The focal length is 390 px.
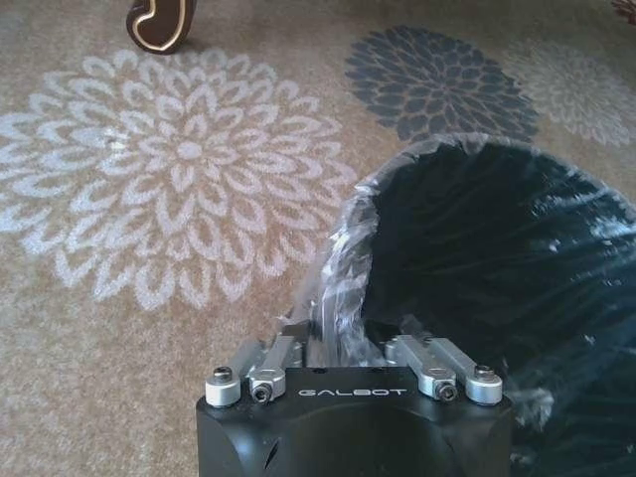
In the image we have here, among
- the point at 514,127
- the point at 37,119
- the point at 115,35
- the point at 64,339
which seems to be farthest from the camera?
the point at 514,127

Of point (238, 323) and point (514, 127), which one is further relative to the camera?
point (514, 127)

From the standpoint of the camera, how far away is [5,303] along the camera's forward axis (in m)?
0.38

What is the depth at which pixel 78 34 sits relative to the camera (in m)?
0.58

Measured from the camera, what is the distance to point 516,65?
82.5cm

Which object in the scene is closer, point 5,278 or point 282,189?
point 5,278

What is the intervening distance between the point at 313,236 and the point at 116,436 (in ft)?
0.96

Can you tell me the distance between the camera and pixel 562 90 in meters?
0.82

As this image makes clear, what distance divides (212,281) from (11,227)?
219mm

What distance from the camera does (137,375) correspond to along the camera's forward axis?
0.37m

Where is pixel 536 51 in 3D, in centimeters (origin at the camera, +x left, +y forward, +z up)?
(-48.7, 87.6, 43.5)

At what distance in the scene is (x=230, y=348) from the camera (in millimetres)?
405

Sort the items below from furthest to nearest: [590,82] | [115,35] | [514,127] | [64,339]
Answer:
[590,82]
[514,127]
[115,35]
[64,339]

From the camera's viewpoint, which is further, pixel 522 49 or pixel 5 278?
pixel 522 49

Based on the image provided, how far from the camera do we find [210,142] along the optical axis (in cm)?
53.5

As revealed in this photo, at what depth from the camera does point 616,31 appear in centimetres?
102.8

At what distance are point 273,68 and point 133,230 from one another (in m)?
0.36

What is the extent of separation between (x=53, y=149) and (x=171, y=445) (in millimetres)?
374

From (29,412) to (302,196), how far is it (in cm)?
36.3

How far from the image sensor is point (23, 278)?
0.39 m

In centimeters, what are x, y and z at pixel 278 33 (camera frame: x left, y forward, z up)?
(7.3, 69.5, 37.5)

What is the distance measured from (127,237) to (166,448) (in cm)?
22.6

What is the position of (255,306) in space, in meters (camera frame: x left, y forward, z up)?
(0.070, 0.433, -0.069)
